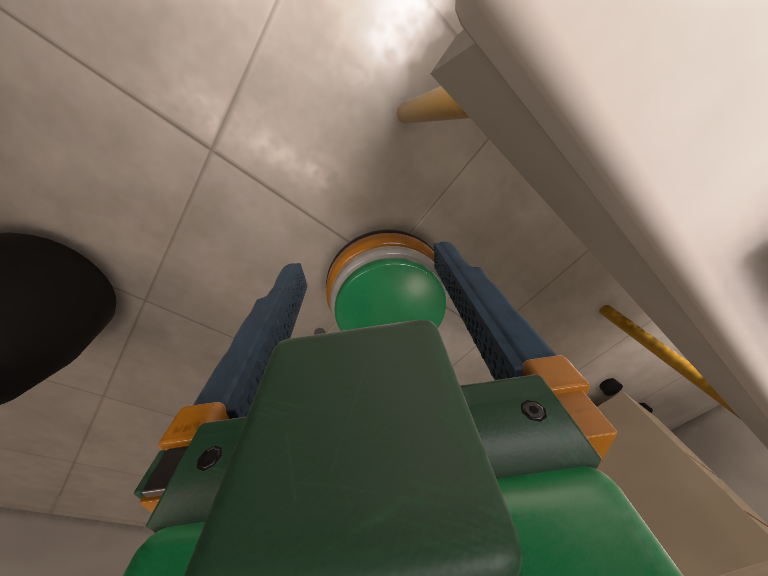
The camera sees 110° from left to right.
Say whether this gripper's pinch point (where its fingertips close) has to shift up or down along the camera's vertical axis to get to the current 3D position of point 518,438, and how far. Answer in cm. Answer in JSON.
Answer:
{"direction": "down", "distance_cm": 4.3}

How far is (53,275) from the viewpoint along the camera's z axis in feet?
2.434

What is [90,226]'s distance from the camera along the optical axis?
811 millimetres

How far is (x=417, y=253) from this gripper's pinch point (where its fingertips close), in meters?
0.647

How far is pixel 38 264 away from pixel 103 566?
2.043 meters

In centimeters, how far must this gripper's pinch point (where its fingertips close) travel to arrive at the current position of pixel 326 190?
73.3

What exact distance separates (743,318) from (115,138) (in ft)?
3.769

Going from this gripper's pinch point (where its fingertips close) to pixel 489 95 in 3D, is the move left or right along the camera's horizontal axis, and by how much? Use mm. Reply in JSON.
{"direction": "right", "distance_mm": 67}

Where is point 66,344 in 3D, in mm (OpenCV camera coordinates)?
(-889, 158, 755)

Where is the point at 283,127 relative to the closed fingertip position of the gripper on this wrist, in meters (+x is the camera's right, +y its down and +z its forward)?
(-0.263, -0.420, 0.562)

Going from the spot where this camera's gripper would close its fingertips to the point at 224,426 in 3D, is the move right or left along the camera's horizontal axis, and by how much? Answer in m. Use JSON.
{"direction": "left", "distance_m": 0.027}

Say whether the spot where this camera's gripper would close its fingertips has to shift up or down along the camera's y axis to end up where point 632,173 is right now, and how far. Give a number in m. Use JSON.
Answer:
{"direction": "up", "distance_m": 0.035}

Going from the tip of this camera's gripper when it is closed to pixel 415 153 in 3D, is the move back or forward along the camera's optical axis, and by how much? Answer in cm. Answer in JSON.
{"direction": "forward", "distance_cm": 62.6}

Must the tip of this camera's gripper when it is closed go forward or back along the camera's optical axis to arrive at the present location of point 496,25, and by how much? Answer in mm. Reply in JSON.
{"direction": "back", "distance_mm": 77}

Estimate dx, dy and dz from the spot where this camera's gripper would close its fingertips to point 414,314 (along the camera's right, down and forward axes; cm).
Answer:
(10.5, 9.8, 68.0)

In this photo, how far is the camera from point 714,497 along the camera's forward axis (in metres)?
1.014

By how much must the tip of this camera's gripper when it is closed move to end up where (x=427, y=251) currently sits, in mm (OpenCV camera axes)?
(145, -100, 676)

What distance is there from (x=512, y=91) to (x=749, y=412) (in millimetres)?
570

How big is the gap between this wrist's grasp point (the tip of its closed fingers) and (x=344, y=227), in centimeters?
75.3

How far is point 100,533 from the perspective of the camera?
1.666m
